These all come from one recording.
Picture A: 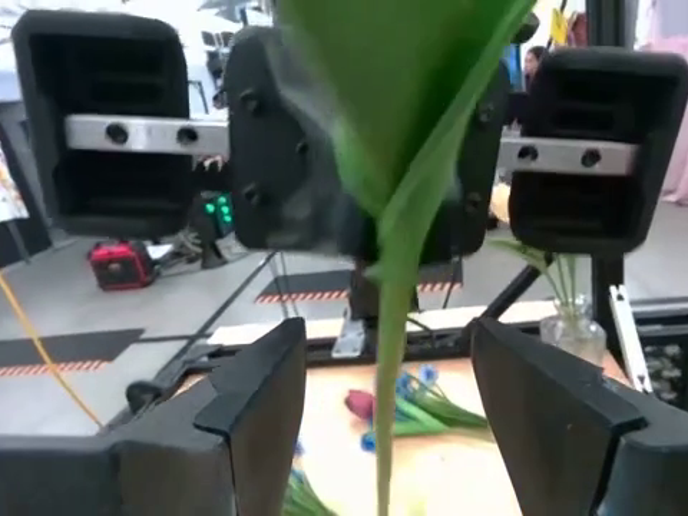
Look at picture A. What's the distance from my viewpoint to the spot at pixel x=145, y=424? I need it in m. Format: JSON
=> {"estimate_m": 0.06}
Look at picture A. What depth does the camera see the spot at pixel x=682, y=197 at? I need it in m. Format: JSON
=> {"estimate_m": 3.62}
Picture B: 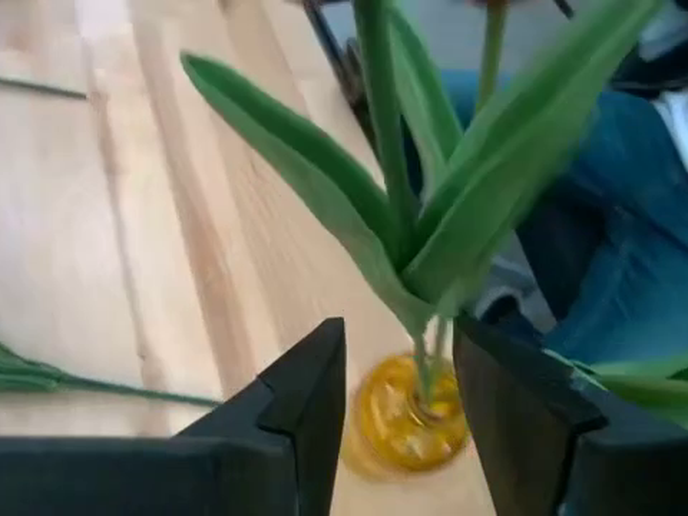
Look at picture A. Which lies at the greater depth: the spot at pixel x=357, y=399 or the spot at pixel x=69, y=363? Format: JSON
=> {"estimate": "spot at pixel x=69, y=363"}
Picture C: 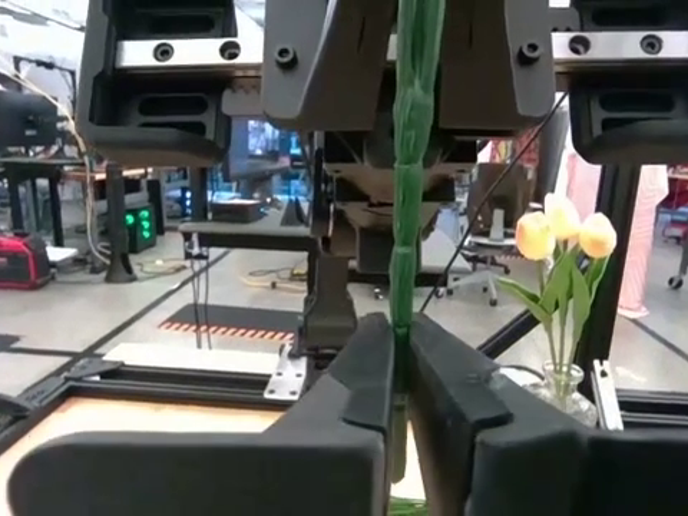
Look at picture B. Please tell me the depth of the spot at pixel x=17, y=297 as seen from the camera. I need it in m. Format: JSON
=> {"estimate_m": 0.33}
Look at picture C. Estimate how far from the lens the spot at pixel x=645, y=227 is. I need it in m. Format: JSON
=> {"estimate_m": 3.50}
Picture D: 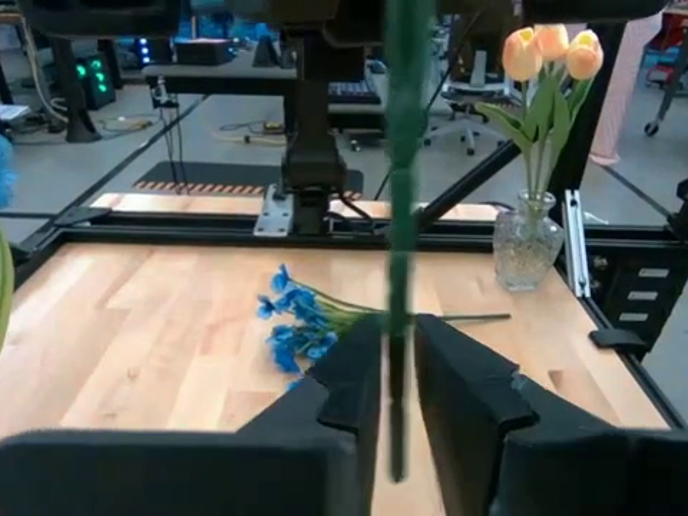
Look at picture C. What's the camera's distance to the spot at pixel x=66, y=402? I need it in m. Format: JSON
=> {"estimate_m": 0.66}
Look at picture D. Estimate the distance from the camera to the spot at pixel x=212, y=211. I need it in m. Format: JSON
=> {"estimate_m": 0.83}
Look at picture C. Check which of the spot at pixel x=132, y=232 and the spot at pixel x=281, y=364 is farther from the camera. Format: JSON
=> {"estimate": "spot at pixel x=132, y=232"}
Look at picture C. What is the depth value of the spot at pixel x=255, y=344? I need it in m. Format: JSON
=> {"estimate_m": 2.83}
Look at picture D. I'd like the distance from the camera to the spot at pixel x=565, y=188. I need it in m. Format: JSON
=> {"estimate_m": 0.66}
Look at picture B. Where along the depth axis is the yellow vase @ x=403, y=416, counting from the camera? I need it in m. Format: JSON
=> {"estimate_m": 0.23}
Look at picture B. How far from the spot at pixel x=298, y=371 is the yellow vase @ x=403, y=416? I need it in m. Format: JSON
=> {"estimate_m": 0.17}
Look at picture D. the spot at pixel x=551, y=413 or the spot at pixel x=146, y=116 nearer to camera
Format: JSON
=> {"estimate": "spot at pixel x=551, y=413"}
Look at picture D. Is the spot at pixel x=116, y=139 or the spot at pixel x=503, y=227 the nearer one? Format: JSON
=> {"estimate": "spot at pixel x=503, y=227"}
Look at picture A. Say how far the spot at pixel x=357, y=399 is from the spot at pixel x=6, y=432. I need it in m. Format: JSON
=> {"estimate_m": 2.65}
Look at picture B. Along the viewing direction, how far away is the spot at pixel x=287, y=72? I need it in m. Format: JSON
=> {"estimate_m": 0.49}
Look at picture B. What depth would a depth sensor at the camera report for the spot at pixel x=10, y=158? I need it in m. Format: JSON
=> {"estimate_m": 0.38}
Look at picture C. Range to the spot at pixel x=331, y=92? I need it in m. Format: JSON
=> {"estimate_m": 0.11}
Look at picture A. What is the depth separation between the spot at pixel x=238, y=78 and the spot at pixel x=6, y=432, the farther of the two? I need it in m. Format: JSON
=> {"estimate_m": 2.34}
